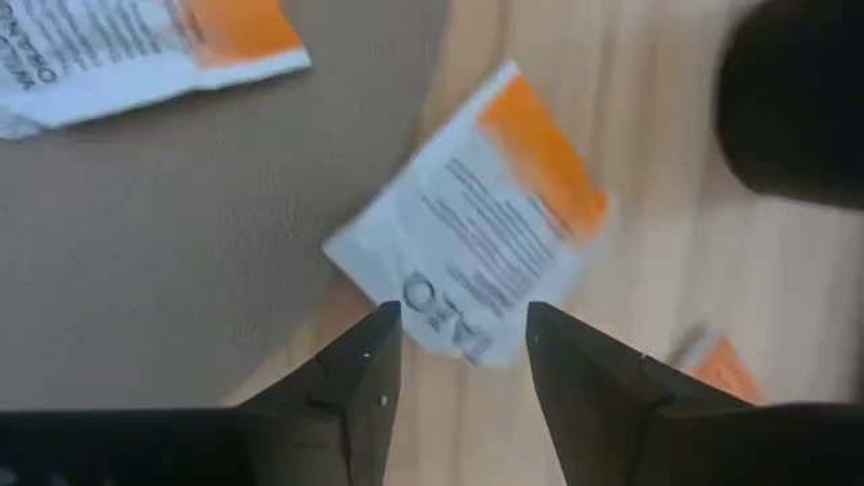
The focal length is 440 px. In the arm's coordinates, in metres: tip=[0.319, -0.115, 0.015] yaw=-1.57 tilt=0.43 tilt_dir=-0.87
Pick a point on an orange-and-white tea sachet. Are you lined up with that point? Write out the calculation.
Orange-and-white tea sachet: pixel (471, 263)
Where the gripper would land: (437, 301)
Offset right in the picture ≈ 0.013 m
Offset up in the picture ≈ 0.010 m
Picture right, in the arm's axes = (cos(yaw), sin(yaw)) = (cos(-1.57), sin(-1.57)) = (0.001, -1.000)
Picture up, in the arm's axes = (-sin(yaw), cos(yaw)) = (1.000, 0.001)
Move = offset right × picture right + offset up × picture up = 0.013 × (0.001, -1.000) + 0.010 × (1.000, 0.001) = (0.010, -0.013) m
Target = tip + move = (0.319, -0.115) + (0.010, -0.013) = (0.329, -0.128) m
Distance to move = √(0.010² + (-0.013)²) = 0.016 m
Lined up (within 0.02 m)? 0.016 < 0.02, so yes
